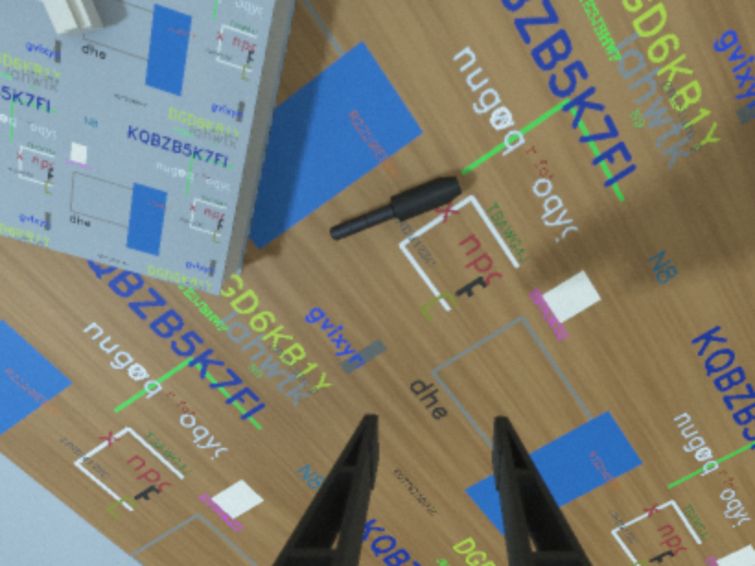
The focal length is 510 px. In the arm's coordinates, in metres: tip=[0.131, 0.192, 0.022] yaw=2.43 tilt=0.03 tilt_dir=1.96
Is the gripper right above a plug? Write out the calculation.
Plug: pixel (404, 205)
Going straight down, the gripper lands at: (432, 324)
Offset right in the picture ≈ -0.013 m
Offset up in the picture ≈ 0.059 m
Picture right, in the arm's axes = (cos(yaw), sin(yaw)) = (cos(2.43), sin(2.43)) = (-0.757, 0.653)
Picture up, in the arm's axes = (-sin(yaw), cos(yaw)) = (-0.653, -0.757)
Move = offset right × picture right + offset up × picture up = -0.013 × (-0.757, 0.653) + 0.059 × (-0.653, -0.757) = (-0.029, -0.053) m
Target = tip + move = (0.131, 0.192) + (-0.029, -0.053) = (0.102, 0.139) m
Length of the move = √((-0.029)² + (-0.053)²) = 0.060 m
Lined up (within 0.02 m)? 0.060 ≥ 0.02, so no
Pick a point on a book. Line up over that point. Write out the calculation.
Book: pixel (81, 107)
Going straight down, the gripper lands at: (432, 324)
Offset right in the picture ≈ -0.125 m
Offset up in the picture ≈ 0.096 m
Picture right, in the arm's axes = (cos(yaw), sin(yaw)) = (cos(2.43), sin(2.43)) = (-0.757, 0.653)
Picture up, in the arm's axes = (-sin(yaw), cos(yaw)) = (-0.653, -0.757)
Move = offset right × picture right + offset up × picture up = -0.125 × (-0.757, 0.653) + 0.096 × (-0.653, -0.757) = (0.032, -0.154) m
Target = tip + move = (0.131, 0.192) + (0.032, -0.154) = (0.163, 0.038) m
Length of the move = √(0.032² + (-0.154)²) = 0.157 m
Lined up before moving (within 0.02 m)? 0.157 ≥ 0.02, so no
